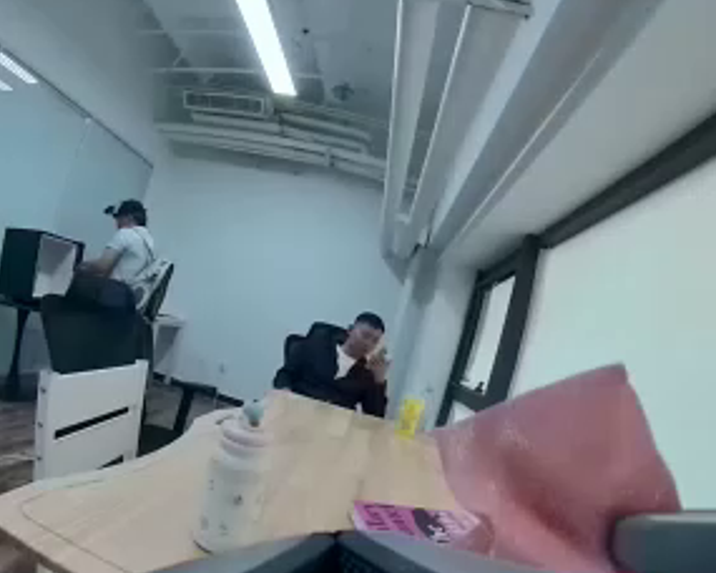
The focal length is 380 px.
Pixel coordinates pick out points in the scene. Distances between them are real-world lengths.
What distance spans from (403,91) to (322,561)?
1577 mm

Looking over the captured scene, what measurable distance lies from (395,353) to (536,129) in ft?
7.20

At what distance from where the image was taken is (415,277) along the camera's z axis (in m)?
3.32

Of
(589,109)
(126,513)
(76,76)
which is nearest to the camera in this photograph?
(126,513)

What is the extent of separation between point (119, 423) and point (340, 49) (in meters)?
3.14

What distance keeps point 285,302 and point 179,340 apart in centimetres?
125.0

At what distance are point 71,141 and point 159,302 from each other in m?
1.95

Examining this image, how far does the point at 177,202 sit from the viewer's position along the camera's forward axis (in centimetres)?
406.4

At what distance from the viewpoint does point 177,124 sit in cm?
375.7

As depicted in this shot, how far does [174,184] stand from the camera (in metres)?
4.10

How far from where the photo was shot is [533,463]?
5.92 inches

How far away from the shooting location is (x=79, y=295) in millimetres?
1407

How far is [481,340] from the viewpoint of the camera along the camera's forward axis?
2.50m

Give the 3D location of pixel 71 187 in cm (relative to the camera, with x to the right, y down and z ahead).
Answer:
(-253.8, -97.5, 286.7)

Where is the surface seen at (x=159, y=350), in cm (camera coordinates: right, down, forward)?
(-216.5, 66.6, 375.3)

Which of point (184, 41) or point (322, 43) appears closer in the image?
point (322, 43)

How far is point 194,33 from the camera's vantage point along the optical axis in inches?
119.99

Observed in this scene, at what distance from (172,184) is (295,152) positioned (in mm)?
1561

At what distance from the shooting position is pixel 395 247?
3.58 meters

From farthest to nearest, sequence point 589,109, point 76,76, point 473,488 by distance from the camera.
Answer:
point 76,76 → point 589,109 → point 473,488

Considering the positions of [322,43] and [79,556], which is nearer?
[79,556]

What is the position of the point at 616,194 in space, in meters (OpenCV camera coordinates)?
(0.874, -0.329, 1.170)

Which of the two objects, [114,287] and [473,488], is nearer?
[473,488]
